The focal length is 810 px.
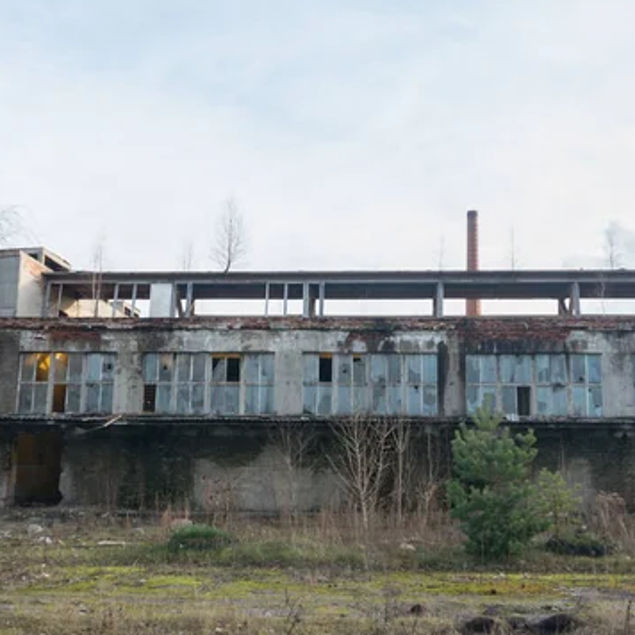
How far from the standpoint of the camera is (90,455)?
25.4 metres

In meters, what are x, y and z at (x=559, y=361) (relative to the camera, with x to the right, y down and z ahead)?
(7.22, 1.32, 24.03)

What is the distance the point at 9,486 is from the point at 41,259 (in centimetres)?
1021

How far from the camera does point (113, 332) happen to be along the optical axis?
25.4 m

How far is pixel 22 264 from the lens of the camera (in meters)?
30.5

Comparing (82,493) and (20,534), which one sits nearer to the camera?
(20,534)

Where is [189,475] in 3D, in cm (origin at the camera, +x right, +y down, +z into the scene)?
(-388, 482, 2491)

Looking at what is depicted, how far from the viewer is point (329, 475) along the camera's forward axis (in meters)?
24.3

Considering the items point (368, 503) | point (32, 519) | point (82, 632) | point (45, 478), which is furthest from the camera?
point (45, 478)

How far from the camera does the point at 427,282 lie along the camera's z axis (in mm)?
31709

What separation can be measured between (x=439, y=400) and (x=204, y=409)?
7.12 meters

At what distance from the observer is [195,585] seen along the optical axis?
9.72 metres

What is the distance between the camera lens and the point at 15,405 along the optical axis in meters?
25.4

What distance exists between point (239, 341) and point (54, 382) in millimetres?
5888

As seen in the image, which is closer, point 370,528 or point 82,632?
point 82,632

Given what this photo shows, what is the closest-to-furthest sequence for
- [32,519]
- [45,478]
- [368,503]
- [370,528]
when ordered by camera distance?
[370,528] → [368,503] → [32,519] → [45,478]

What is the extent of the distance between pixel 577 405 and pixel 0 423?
56.9 feet

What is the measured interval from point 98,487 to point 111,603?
57.7ft

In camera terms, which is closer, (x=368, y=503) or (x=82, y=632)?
(x=82, y=632)

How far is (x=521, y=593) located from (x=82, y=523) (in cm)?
1401

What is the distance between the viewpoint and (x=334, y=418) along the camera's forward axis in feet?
77.5

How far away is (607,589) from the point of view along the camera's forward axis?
9.39 metres

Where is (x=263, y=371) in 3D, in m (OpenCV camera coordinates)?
(-1.65, 1.67, 24.90)
